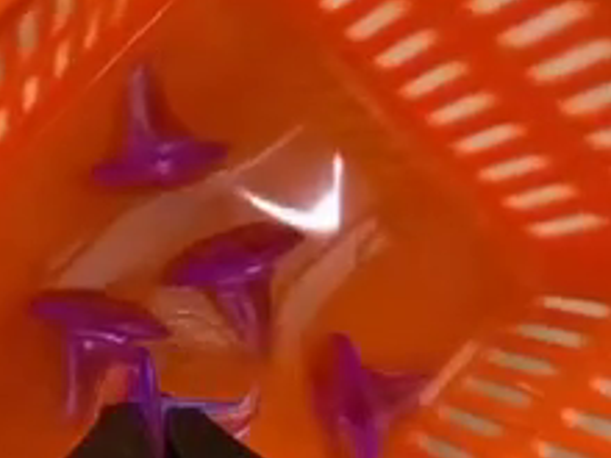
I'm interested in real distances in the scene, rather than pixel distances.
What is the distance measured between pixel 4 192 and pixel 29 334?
0.081ft

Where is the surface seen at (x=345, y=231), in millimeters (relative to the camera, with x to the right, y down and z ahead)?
(6, 1, 170)

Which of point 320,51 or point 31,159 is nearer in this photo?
point 31,159

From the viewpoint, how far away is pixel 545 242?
17.5 centimetres

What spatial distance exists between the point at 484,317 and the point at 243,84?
62 mm

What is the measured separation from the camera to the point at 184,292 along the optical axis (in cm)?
15.8

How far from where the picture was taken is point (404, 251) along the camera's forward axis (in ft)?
0.57

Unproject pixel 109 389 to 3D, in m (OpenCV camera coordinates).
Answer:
(-0.034, 0.028, 0.153)

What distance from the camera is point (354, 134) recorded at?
0.17 meters

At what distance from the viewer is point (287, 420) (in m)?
0.17

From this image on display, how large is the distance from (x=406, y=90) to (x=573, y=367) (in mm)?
54

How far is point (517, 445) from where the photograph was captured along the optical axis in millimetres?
154

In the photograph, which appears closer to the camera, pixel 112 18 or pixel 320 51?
pixel 112 18

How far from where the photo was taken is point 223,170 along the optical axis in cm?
16.2

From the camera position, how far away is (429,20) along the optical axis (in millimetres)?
154

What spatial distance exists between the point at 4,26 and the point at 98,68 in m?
0.05

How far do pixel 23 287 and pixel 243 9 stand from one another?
0.206ft

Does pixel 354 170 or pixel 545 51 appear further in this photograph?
pixel 354 170

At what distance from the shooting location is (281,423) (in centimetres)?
16.5

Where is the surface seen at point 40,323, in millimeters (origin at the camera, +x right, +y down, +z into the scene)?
(-45, 16, 149)
